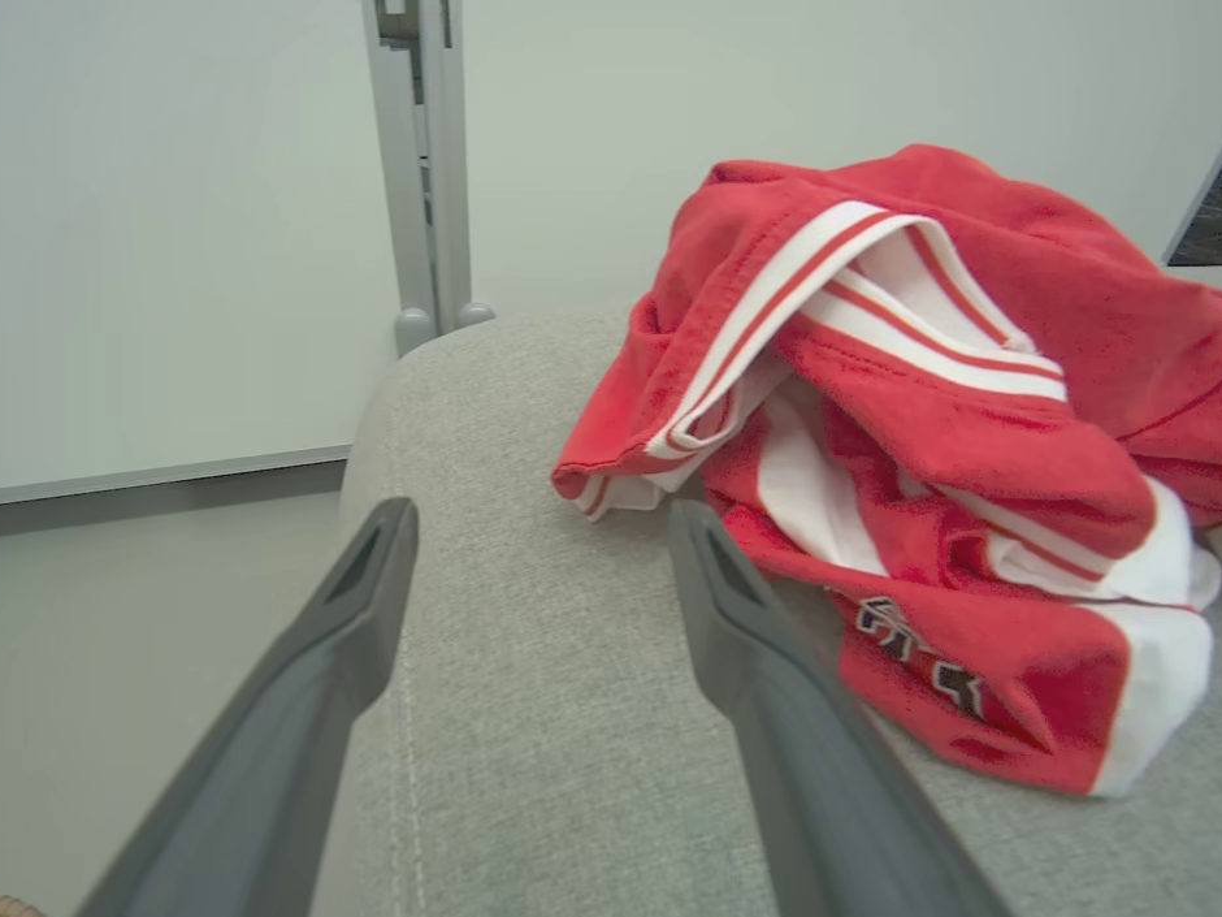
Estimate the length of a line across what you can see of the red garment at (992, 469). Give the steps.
Real size: about 19.0 cm
Opposite edges: (658, 274), (1212, 597)
Size in the image = sqrt((1212 - 658)^2 + (597 - 274)^2) = 641 px
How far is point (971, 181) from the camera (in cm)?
19.6
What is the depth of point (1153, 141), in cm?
69.9
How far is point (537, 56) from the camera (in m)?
0.541
